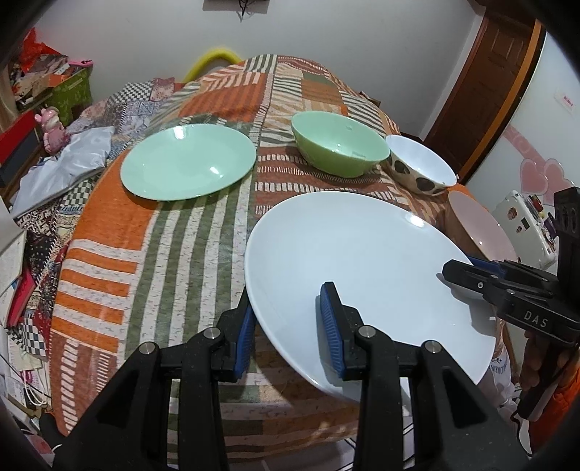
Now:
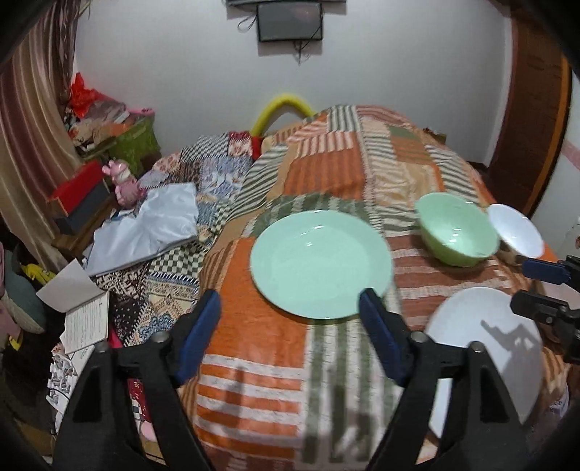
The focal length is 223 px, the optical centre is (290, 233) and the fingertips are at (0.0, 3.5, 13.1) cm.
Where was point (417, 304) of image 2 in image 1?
[272, 196]
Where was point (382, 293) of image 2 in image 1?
[234, 182]
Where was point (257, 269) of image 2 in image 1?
[125, 167]
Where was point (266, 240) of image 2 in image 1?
[140, 148]
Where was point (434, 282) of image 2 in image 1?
[300, 181]
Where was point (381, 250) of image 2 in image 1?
[248, 152]
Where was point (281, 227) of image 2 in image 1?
[157, 137]
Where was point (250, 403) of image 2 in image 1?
[88, 283]
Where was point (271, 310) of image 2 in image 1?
[128, 200]
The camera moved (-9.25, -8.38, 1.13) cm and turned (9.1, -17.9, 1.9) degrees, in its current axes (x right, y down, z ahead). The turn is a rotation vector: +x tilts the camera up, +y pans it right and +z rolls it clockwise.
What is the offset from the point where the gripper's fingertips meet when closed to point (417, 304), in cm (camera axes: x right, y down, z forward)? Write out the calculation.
In image 1: (272, 196)
Lens distortion: too large to triangulate
Depth by eye ≈ 21.8 cm
Right of the camera ≈ 14.7 cm
Down from the camera ≈ 8.2 cm
Offset = (right, down, depth) − fingertips = (14.7, 8.2, 21.8) − (0.0, 3.5, 13.1) = (14.7, 4.7, 8.7) cm
Would the fingertips close on that exact spot? no
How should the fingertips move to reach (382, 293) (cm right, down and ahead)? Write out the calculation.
In image 1: (234, 182)
Lens distortion: too large to triangulate
Depth by eye ≈ 23.5 cm
Right of the camera ≈ 10.5 cm
Down from the camera ≈ 6.8 cm
Offset = (right, down, depth) − fingertips = (10.5, 6.8, 23.5) − (0.0, 3.5, 13.1) = (10.5, 3.3, 10.4) cm
Would the fingertips close on that exact spot? no
